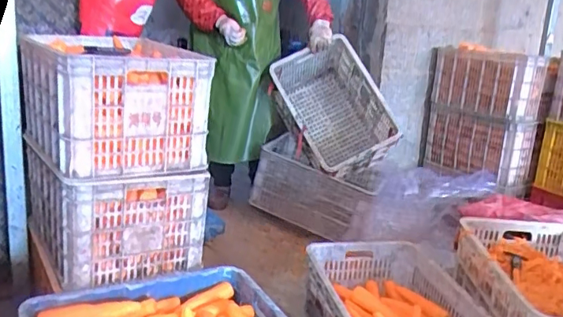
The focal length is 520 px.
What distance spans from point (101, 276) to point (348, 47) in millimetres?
1657

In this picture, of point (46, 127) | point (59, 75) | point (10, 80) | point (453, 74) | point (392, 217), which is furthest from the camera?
point (453, 74)

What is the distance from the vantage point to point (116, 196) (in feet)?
3.895

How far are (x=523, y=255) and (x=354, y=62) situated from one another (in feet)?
3.634

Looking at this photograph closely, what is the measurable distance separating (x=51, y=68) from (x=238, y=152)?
45.73 inches

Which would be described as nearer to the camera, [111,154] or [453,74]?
[111,154]

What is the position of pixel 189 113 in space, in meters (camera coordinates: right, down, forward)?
(-0.227, -0.110, 1.272)

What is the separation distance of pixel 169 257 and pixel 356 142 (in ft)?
4.160

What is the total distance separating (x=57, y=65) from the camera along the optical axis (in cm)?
112.3

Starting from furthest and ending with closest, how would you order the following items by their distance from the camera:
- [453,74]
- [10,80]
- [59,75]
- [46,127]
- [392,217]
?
[453,74]
[392,217]
[10,80]
[46,127]
[59,75]

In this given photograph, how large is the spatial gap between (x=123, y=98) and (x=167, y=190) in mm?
243

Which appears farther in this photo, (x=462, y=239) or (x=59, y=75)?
(x=462, y=239)

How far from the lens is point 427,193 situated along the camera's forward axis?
2.245 meters

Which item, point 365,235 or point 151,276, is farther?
point 365,235

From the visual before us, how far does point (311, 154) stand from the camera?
2151mm

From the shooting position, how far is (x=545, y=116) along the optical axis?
218.4 centimetres

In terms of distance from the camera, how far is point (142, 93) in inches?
46.84

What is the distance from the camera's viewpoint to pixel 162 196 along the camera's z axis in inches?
49.18

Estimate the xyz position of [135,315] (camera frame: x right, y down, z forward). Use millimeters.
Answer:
(-333, 358, 1172)

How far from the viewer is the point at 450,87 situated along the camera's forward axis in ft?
7.997

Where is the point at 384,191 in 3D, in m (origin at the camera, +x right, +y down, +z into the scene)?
(0.446, 0.142, 2.232)

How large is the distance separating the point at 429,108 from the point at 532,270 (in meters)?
1.215

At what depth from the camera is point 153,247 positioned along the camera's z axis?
1.264 meters
